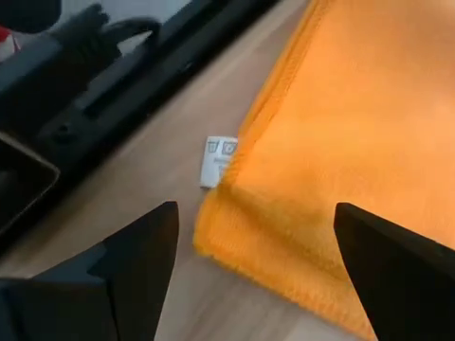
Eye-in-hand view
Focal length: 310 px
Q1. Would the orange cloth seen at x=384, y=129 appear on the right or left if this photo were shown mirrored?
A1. Left

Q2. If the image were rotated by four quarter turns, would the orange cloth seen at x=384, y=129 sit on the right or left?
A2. Right

